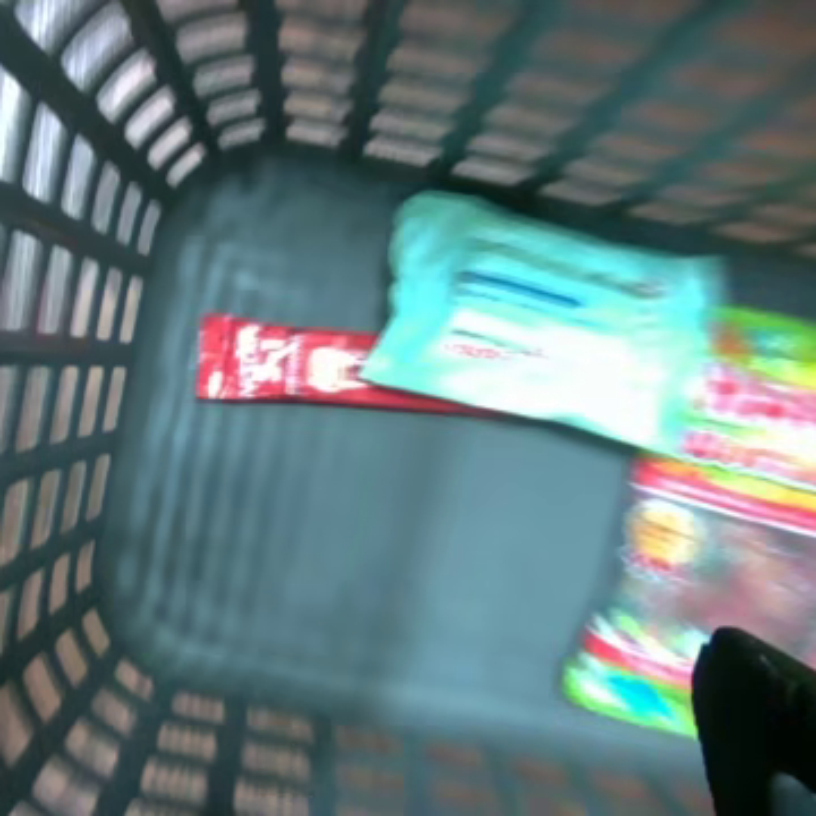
How far in front of the tool tip does the red wrapper at (268, 361) sit along the tool axis, ignoring sideways offset?
A. 213 mm
B. 114 mm

A. 213 mm

Estimate the left/right move needed to align the gripper with the red wrapper at (268, 361).
A. right: 26 mm
B. left: 26 mm

B. left: 26 mm

